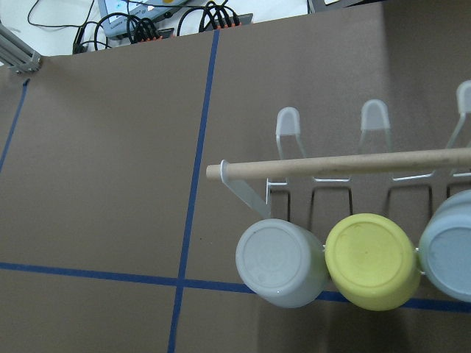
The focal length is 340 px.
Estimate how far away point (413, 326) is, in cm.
34.2
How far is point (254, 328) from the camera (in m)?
0.389
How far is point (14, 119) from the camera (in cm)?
64.9
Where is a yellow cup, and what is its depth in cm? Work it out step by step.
Pixel: (370, 253)
Opposite edges: (330, 272), (414, 251)
Size in the image = √((414 - 330)² + (272 - 251)²) = 87 px
Physical size ≈ 5.6 cm
Depth = focal length · physical size / size in the image = 340 · 5.6 / 87 = 21.9 cm
